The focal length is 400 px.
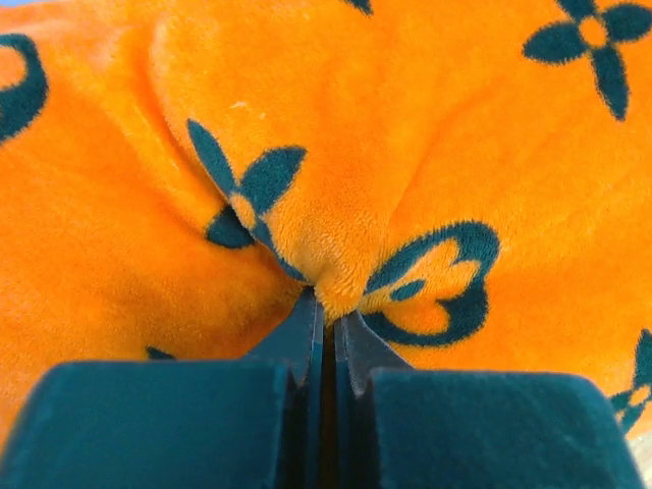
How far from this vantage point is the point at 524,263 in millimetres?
126

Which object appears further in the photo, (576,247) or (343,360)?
(576,247)

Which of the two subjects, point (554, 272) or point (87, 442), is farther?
point (554, 272)

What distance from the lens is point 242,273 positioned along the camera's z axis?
131 millimetres

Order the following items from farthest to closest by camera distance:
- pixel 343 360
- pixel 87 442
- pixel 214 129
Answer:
1. pixel 214 129
2. pixel 343 360
3. pixel 87 442

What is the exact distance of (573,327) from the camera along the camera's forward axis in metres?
0.13

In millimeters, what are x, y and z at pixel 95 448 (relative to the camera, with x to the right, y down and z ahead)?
(-18, 15, 30)

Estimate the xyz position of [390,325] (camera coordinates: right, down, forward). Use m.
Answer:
(0.018, 0.024, 0.125)

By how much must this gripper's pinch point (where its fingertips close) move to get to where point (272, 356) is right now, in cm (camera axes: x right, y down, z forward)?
(-1.2, 0.4, -6.6)

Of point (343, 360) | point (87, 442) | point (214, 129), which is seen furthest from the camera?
point (214, 129)

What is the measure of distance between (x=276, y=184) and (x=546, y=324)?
0.317 ft

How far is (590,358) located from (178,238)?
0.14 metres

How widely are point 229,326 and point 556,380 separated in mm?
110

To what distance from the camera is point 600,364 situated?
127mm

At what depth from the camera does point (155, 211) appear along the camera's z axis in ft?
0.42

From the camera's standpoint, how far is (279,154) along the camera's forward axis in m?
0.12

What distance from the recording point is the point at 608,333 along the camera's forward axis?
0.13 m

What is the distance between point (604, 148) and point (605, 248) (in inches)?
1.25

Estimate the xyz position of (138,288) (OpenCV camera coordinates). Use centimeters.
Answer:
(-6.2, 1.3, 12.6)

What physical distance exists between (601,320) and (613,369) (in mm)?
17

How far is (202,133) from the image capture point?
4.74 inches

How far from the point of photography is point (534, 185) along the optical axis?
123 millimetres

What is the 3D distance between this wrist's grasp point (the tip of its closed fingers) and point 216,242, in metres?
0.05

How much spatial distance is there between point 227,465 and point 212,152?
106 millimetres

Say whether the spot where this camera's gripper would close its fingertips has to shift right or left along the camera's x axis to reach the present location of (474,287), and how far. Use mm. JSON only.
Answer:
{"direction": "right", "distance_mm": 46}
